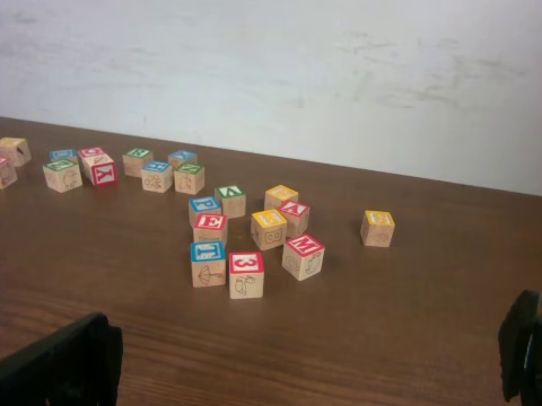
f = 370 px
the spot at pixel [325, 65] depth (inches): 21.4
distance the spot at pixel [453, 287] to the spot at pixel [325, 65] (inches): 14.0
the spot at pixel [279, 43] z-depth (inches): 21.3
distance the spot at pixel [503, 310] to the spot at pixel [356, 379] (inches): 7.1
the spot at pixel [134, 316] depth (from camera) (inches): 12.4
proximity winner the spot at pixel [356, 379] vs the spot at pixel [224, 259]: spot at pixel [356, 379]
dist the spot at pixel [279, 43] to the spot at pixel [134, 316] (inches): 16.6
